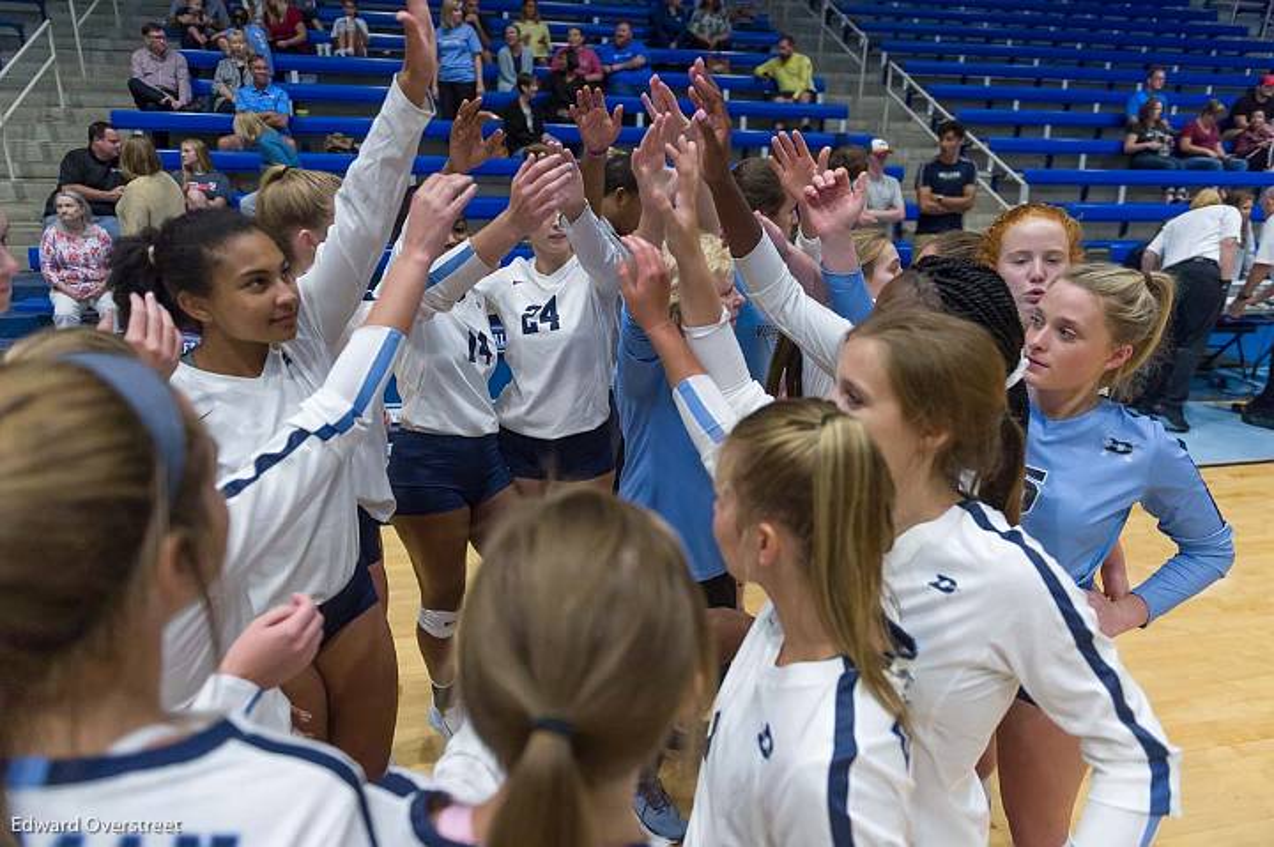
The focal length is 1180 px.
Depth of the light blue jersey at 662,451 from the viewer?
97.6 inches.
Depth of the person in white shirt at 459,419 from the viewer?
111.1 inches.
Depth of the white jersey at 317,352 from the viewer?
86.9 inches.
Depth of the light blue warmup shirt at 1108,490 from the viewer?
81.7 inches.
